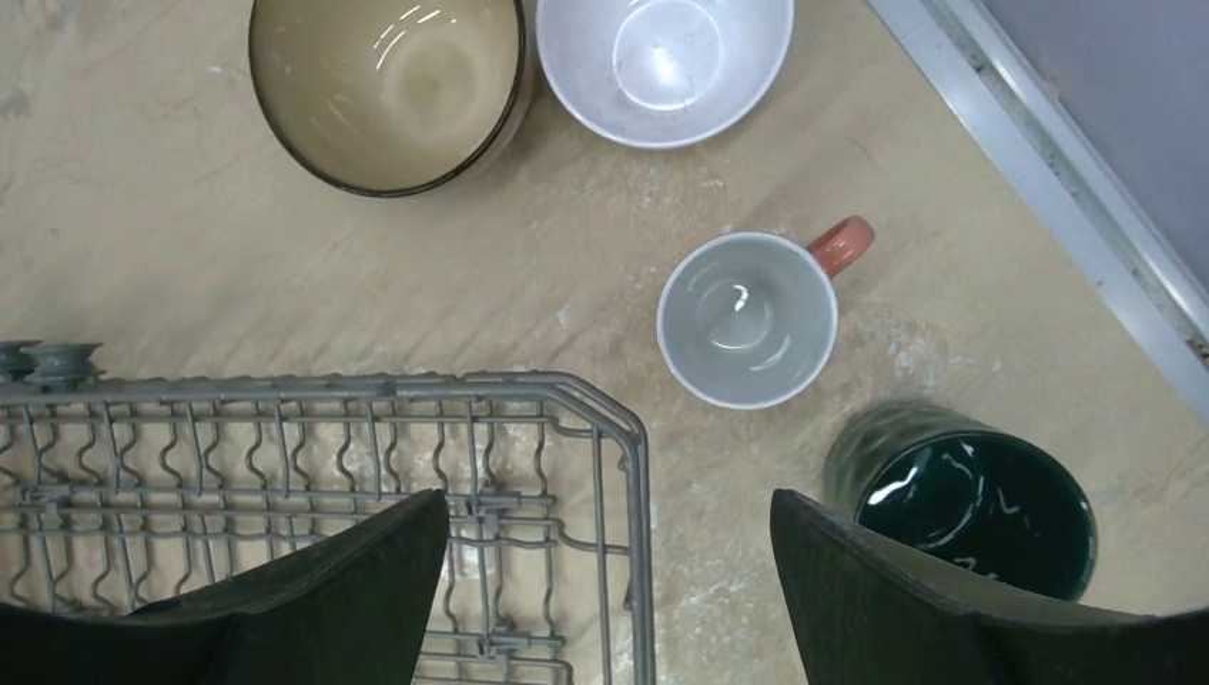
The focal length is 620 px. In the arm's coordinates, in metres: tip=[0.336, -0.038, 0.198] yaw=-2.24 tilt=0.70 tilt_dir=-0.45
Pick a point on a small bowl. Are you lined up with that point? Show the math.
Small bowl: at (660, 67)
Spot straight below the gripper: (668, 398)
Gap right in the image ≈ -0.003 m
Gap up in the image ≈ 0.168 m
Image right, in the arm's axes = (cos(yaw), sin(yaw)) = (cos(-2.24), sin(-2.24)) = (-0.620, -0.784)
Image up, in the arm's axes = (-sin(yaw), cos(yaw)) = (0.784, -0.620)
Move = gap right × image right + gap up × image up = -0.003 × (-0.620, -0.784) + 0.168 × (0.784, -0.620) = (0.134, -0.102) m
Target = tip + move = (0.336, -0.038) + (0.134, -0.102) = (0.470, -0.140) m
Distance to move = √(0.134² + (-0.102)²) = 0.168 m
Lined up (within 0.02 m)? 0.168 ≥ 0.02, so no
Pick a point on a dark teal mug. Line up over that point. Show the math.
Dark teal mug: at (938, 481)
Spot straight below the gripper: (668, 398)
Gap right in the image ≈ 0.133 m
Gap up in the image ≈ -0.035 m
Image right, in the arm's axes = (cos(yaw), sin(yaw)) = (cos(-2.24), sin(-2.24)) = (-0.620, -0.784)
Image up, in the arm's axes = (-sin(yaw), cos(yaw)) = (0.784, -0.620)
Move = gap right × image right + gap up × image up = 0.133 × (-0.620, -0.784) + (-0.035) × (0.784, -0.620) = (-0.110, -0.083) m
Target = tip + move = (0.336, -0.038) + (-0.110, -0.083) = (0.226, -0.121) m
Distance to move = √((-0.110)² + (-0.083)²) = 0.138 m
Lined up to begin with (within 0.02 m)? 0.138 ≥ 0.02, so no
